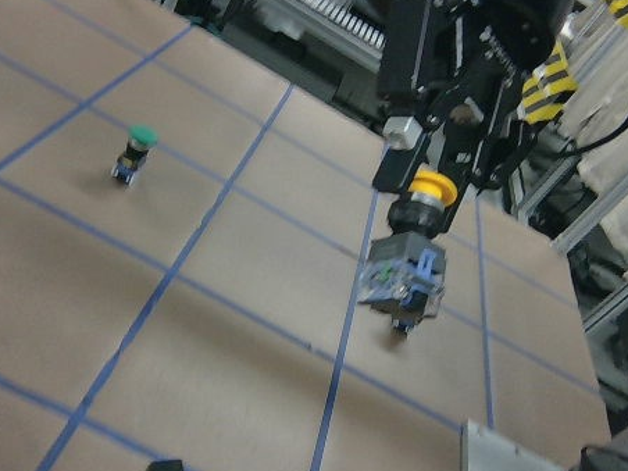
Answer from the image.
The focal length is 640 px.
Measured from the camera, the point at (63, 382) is 0.618 meters away.
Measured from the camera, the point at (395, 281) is 0.353 meters away.
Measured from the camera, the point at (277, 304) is 0.848 meters away.
